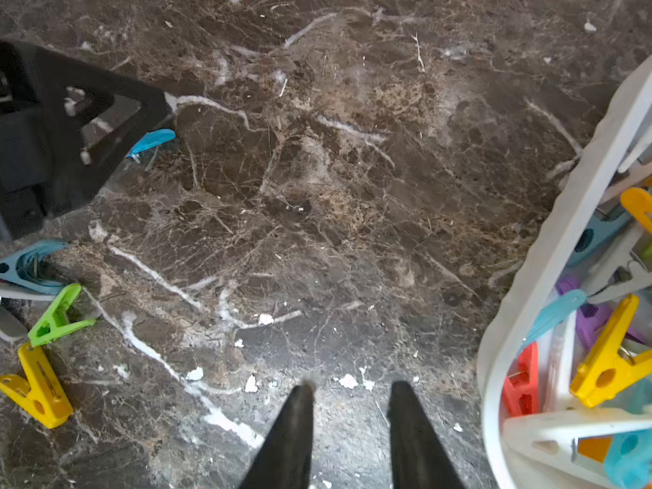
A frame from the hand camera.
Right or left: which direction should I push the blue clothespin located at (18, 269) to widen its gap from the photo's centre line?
Left
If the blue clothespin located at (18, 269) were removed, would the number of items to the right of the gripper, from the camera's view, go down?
No
